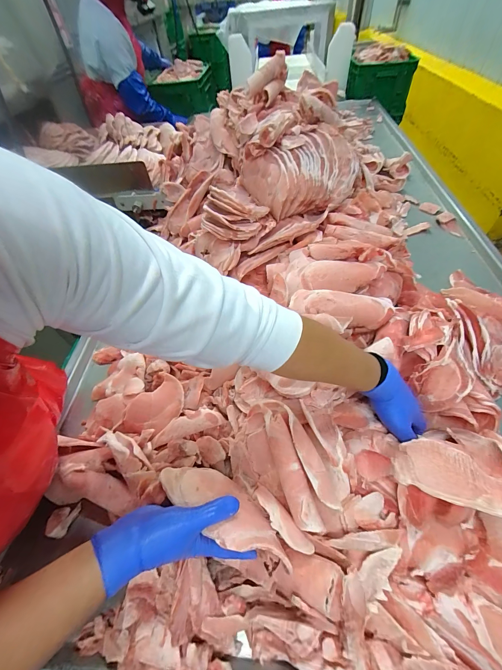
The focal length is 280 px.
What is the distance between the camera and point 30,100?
112.8 cm

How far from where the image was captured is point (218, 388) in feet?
1.861

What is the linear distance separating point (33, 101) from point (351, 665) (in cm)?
186.5

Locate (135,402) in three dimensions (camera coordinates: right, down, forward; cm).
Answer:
(-22.3, 13.1, 53.9)

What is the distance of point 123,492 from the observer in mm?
473

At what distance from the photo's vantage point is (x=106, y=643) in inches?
15.05

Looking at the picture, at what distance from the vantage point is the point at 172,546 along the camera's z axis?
1.103 feet

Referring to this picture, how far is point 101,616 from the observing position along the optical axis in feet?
1.355

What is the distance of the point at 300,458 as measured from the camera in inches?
15.69

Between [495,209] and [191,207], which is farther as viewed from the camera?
[495,209]

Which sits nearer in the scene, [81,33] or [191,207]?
[191,207]

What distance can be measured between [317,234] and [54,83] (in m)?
1.417

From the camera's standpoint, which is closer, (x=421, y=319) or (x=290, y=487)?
(x=290, y=487)

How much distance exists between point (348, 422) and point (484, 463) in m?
0.197

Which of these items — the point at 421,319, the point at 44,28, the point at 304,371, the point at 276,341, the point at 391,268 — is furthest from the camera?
the point at 44,28

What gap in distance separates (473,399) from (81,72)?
99.27 inches

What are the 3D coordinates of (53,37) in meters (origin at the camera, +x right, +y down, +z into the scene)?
(-0.786, -1.183, 1.110)

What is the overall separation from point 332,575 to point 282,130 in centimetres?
87.1

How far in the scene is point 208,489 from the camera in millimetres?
403

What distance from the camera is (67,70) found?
1.182 metres

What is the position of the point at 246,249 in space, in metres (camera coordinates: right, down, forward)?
(-0.013, -0.220, 0.720)

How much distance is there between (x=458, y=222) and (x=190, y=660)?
3.962 ft

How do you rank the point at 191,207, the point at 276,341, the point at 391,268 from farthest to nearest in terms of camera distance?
the point at 191,207, the point at 391,268, the point at 276,341
